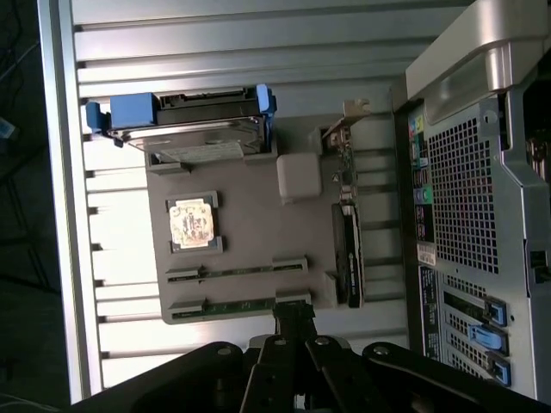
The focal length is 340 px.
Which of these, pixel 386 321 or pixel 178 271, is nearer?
pixel 178 271

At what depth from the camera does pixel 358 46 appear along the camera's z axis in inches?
14.59

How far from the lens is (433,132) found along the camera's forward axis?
0.993 ft

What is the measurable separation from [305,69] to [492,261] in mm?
262

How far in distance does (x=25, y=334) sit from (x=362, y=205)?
1304 millimetres

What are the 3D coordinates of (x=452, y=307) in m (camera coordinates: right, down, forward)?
(0.174, 0.095, 0.330)

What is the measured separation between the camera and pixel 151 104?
20.9 centimetres

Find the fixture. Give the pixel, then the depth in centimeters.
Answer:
(250, 215), 36.0 centimeters

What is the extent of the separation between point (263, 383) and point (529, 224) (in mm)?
202

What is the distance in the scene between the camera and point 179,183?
0.36m

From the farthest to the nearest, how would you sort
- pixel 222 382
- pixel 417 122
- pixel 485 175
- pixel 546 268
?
pixel 417 122 → pixel 485 175 → pixel 546 268 → pixel 222 382

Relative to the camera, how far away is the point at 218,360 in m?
0.10

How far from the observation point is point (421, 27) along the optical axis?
370 millimetres

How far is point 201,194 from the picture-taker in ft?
1.15

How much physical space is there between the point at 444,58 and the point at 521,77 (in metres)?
0.06

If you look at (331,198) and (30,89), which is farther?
(30,89)

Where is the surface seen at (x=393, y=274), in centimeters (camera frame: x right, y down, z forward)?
(13.0, 6.9, 37.0)

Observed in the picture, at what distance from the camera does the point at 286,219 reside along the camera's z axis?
360mm
